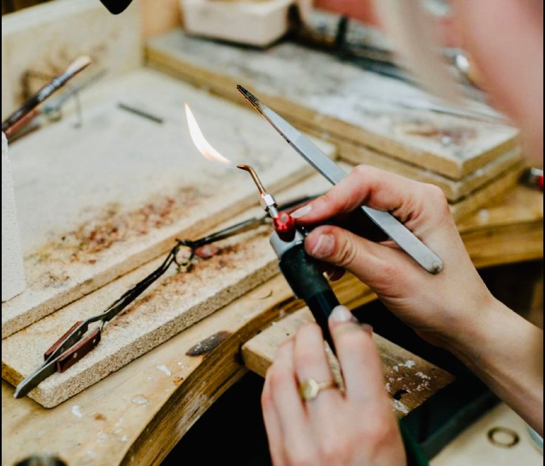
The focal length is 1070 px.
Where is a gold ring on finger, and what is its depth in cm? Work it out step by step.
Position in the image: (314, 388)
Edge pixels: (299, 392), (335, 382)
Span in pixels = sqrt((335 - 299)^2 + (392 - 382)^2) = 37 px
Real span: about 1.9 cm
Distance from the camera = focal length * real span / span in pixels = 1070 * 1.9 / 37 = 54.9 cm
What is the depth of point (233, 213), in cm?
77.0
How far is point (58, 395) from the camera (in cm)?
61.6
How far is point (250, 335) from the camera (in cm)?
69.6
